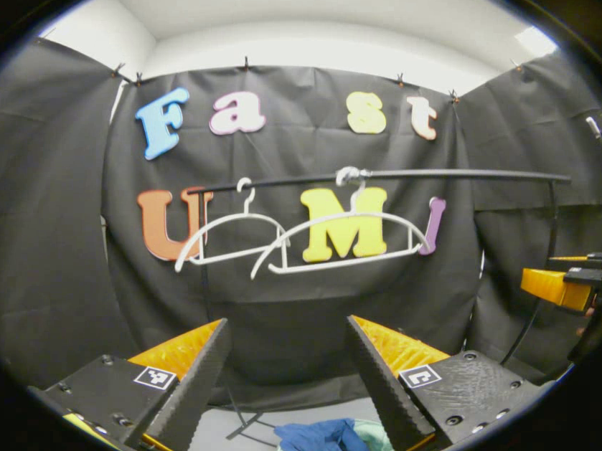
Is the spot at pixel (390, 106) nearer than 0.47 metres to the camera or not? Answer in JSON. Answer: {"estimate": false}
For this image, determine the depth of the spot at pixel (255, 72). In metres, please. Answer in JSON. Answer: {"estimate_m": 0.778}
Depth of the spot at pixel (318, 123) from the viewer, in metres? Answer in JSON. Answer: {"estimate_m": 0.817}
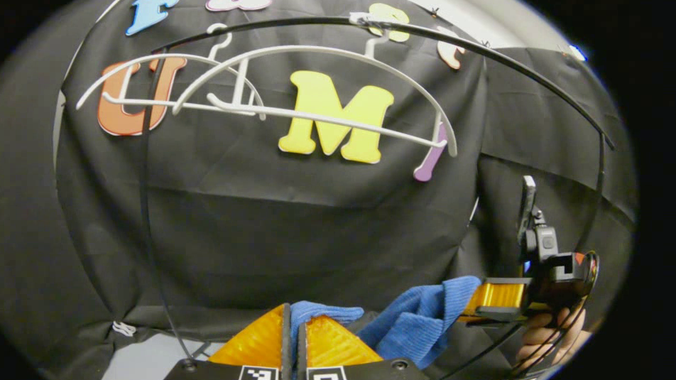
Is the spot at pixel (339, 363) nearer than 0.2 metres to the camera or not? Answer in JSON. Answer: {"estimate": true}
For this image, determine the depth of the spot at pixel (312, 212). In metres, please. Answer in JSON. Answer: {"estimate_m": 0.717}
Depth of the spot at pixel (140, 312) from the viewer, in metres? Answer in JSON. Answer: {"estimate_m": 0.588}
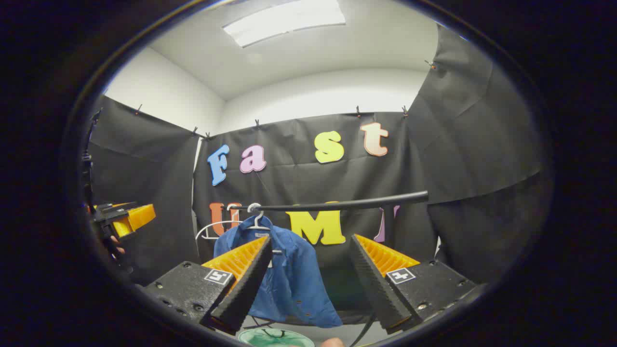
Is the spot at pixel (359, 267) nearer than 0.2 metres to the camera or not? Answer in JSON. Answer: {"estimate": true}
For this image, determine the depth of the spot at pixel (394, 109). In metres, please. Answer in JSON. Answer: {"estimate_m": 1.118}
Depth of the spot at pixel (363, 193) from the viewer, in metres? Answer in JSON. Answer: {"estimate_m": 0.919}
